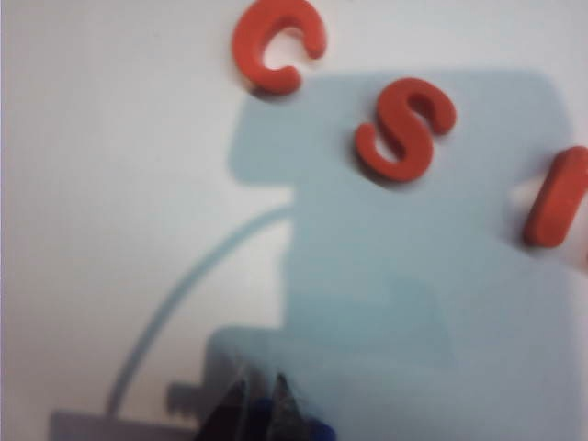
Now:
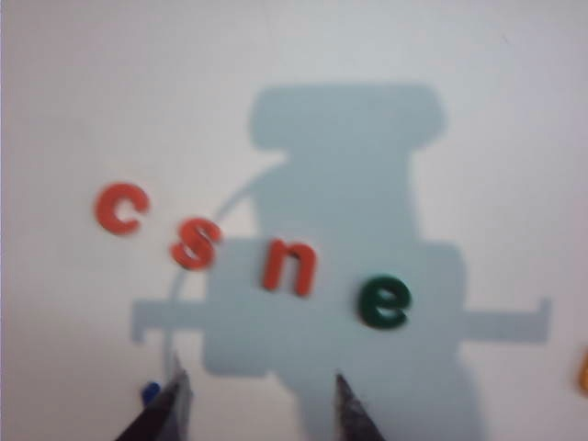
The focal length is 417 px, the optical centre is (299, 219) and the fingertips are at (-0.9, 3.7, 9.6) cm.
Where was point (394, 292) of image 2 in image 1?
out of view
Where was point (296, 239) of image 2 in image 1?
out of view
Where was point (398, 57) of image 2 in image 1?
out of view
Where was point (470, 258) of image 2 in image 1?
out of view
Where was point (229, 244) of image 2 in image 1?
[460, 141]
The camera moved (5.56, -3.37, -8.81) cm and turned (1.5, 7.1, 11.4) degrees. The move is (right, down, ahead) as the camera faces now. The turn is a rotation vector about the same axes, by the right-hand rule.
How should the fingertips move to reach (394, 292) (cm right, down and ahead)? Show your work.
Same point in image 1: out of view, so can't triangulate
Estimated depth ≈ 18.5 cm
Right of the camera = (x - centre x) * depth / focal length = (394 - 299) * 18.5 / 417 = 4.2 cm
Down from the camera = (y - centre y) * depth / focal length = (292 - 219) * 18.5 / 417 = 3.2 cm
From the fingertips = (right, down, depth) - fingertips = (4.2, 3.2, 18.5) - (-0.9, 3.7, 9.6) = (5.1, -0.5, 8.9) cm
Between the fingers? no
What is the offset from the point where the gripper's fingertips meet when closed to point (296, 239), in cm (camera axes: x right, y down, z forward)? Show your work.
Same point in image 1: out of view, so can't triangulate
Estimated depth ≈ 19.2 cm
Right of the camera = (x - centre x) * depth / focal length = (296 - 299) * 19.2 / 417 = -0.1 cm
Down from the camera = (y - centre y) * depth / focal length = (239 - 219) * 19.2 / 417 = 0.9 cm
From the fingertips = (right, down, depth) - fingertips = (-0.1, 0.9, 19.2) - (-0.9, 3.7, 9.6) = (0.8, -2.8, 9.6) cm
Between the fingers? no
